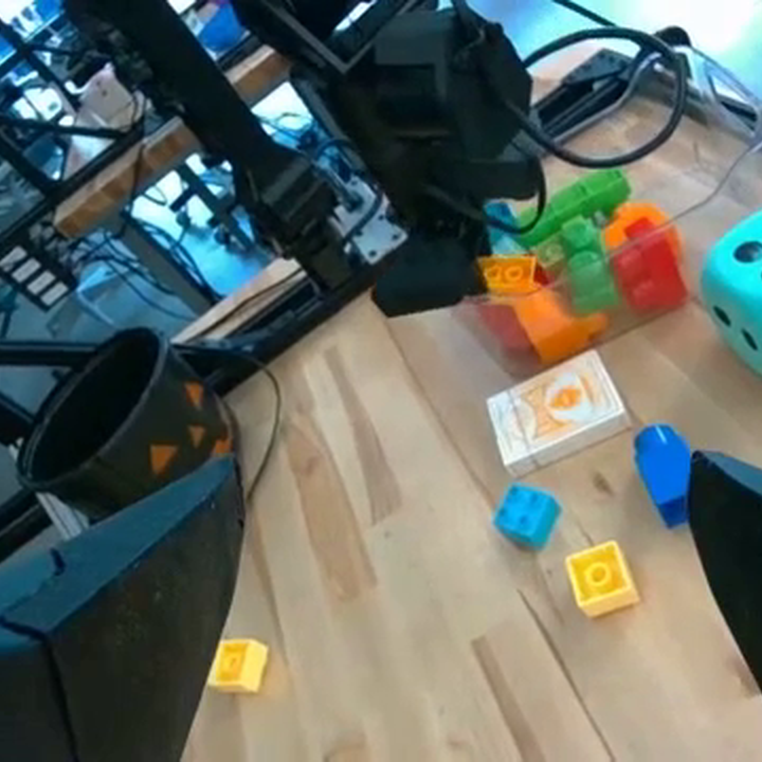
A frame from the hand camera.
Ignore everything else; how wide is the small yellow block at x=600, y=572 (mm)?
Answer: About 32 mm
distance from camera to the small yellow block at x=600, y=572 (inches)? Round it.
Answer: About 16 in
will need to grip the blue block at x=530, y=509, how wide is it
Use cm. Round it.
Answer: About 4 cm
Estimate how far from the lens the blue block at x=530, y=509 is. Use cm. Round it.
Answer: About 45 cm
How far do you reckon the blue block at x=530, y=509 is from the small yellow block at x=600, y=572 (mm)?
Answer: About 65 mm
